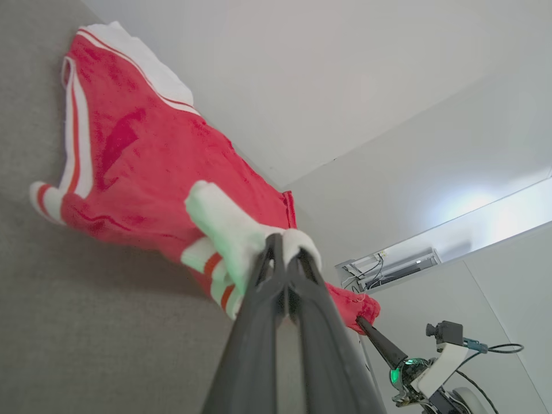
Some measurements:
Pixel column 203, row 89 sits 608 mm from the camera.
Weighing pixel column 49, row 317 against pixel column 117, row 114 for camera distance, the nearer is pixel column 49, row 317.
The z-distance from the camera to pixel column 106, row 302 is 179 mm.
